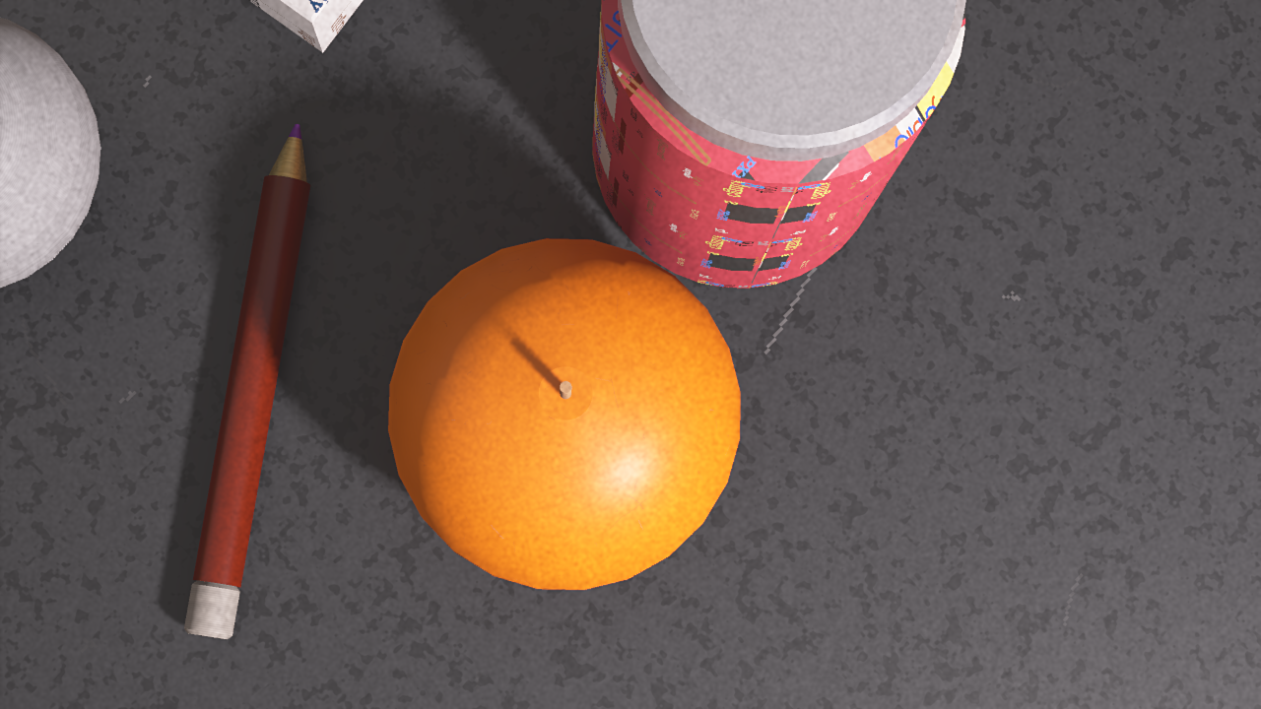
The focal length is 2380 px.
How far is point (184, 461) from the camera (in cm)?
57.9
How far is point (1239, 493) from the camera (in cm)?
58.6
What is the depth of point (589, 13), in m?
0.598
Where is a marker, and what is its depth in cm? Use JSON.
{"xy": [249, 395], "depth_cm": 57.0}
